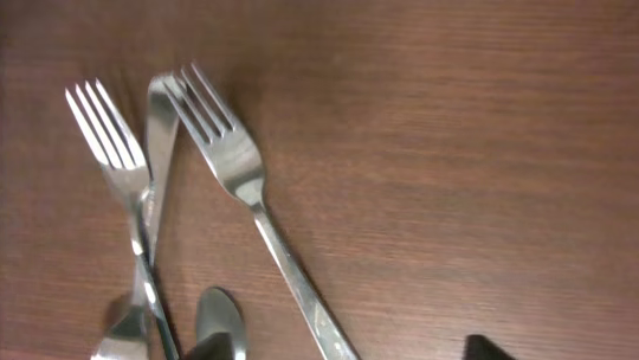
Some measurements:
Suppose a toy car drives from the spoon at pixel (218, 315) straight to the photo's left side. Does it have to cross the middle of the photo? no
In which direction, right or left, would the spoon at pixel (218, 315) travel across the frame if it were taken away from the middle? left
On which side of the fork at pixel (218, 130), right or left as the camera sees it, should a brace go so it doesn't tip when the gripper pushes it sideways? left
